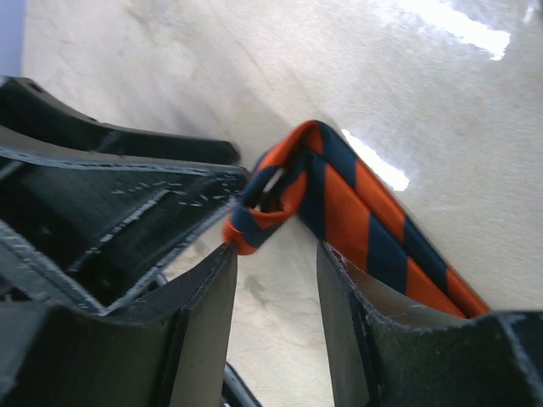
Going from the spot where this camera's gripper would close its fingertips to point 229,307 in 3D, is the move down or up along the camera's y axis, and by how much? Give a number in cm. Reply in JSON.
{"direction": "down", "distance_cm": 2.0}

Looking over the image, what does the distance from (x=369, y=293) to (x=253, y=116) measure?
13.3 cm

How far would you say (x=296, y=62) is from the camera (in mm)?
169

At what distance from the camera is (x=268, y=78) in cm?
18.1

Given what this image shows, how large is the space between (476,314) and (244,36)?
0.179 metres

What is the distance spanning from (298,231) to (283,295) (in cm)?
4.3

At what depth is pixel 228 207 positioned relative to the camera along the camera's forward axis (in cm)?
14.6

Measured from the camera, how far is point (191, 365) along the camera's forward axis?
0.075 m

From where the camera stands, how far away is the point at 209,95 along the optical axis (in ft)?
0.689

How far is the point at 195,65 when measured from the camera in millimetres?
213

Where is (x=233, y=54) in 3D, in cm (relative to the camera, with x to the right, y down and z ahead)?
(-2.6, -8.9, 19.3)

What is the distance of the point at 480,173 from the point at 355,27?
83mm

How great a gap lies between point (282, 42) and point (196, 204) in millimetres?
97

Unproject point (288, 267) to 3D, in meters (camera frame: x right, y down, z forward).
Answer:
(0.006, 0.034, 0.195)

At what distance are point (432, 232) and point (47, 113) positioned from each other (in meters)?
0.197

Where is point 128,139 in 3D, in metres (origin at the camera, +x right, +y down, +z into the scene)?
(-0.083, -0.038, 0.183)

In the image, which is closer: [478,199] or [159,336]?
[159,336]

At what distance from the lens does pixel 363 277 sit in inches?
4.08

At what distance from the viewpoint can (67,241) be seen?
0.128m

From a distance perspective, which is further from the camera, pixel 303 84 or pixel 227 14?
pixel 227 14

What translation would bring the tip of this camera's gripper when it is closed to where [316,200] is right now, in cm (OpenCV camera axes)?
(2.1, -2.2, 2.3)

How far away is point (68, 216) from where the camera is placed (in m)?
0.126

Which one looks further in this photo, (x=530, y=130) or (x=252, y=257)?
(x=252, y=257)

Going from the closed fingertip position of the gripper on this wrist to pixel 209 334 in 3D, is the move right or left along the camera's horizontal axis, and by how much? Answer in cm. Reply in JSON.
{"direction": "left", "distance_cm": 1.8}

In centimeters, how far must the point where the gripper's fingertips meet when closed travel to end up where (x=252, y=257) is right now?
6.5

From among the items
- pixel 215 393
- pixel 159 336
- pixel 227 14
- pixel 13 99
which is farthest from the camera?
pixel 227 14

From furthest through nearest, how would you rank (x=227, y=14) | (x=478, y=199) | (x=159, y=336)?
(x=227, y=14) > (x=478, y=199) > (x=159, y=336)
